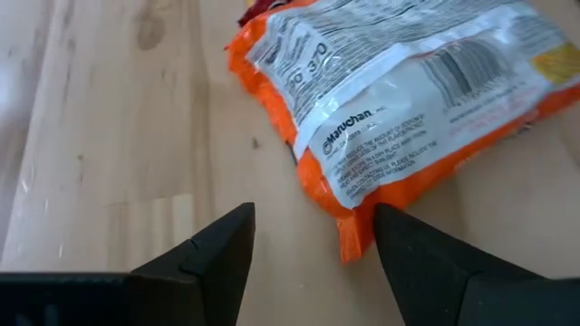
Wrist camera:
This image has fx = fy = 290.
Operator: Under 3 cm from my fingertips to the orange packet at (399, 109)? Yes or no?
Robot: No
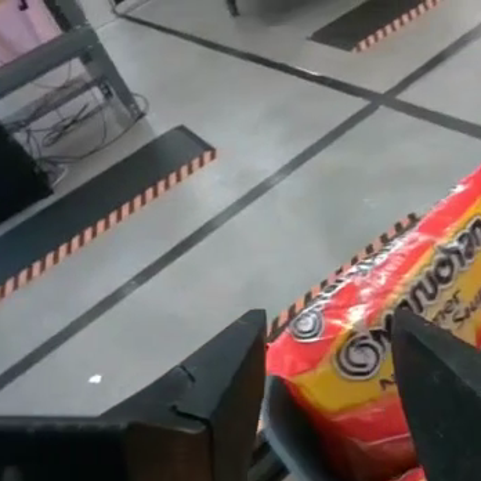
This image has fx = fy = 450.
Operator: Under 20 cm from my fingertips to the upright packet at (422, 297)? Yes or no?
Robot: Yes
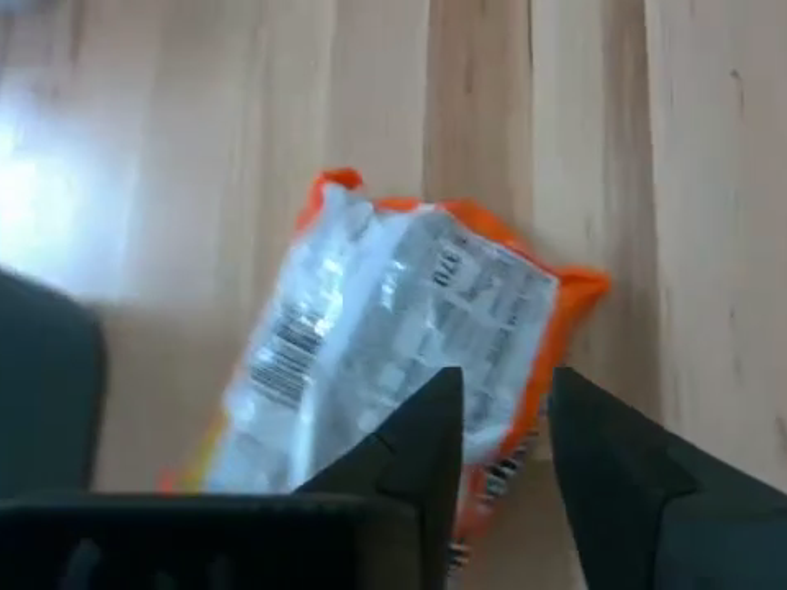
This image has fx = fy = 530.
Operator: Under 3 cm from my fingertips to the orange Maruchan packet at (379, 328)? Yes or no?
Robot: No
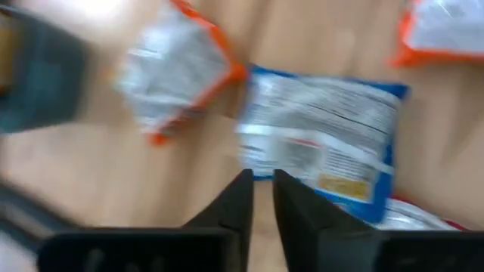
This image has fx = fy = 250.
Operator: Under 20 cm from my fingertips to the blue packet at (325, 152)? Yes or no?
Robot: Yes
